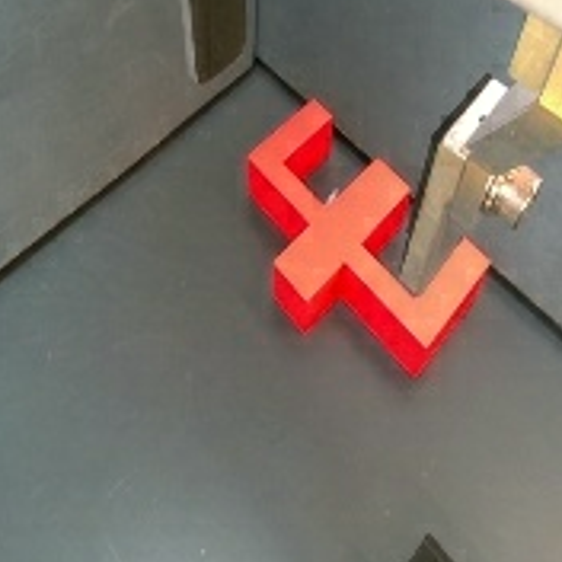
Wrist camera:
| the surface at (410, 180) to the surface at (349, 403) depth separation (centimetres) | 5.9 |
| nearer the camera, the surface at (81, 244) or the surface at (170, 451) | surface at (170, 451) |
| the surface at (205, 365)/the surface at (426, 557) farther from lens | surface at (205, 365) |
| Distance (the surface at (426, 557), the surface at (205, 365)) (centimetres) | 14.9 |
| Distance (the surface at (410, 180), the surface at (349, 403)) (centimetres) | 13.6 |
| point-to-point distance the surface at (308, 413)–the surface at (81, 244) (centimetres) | 18.3 |
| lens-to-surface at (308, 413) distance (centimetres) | 30.1 |
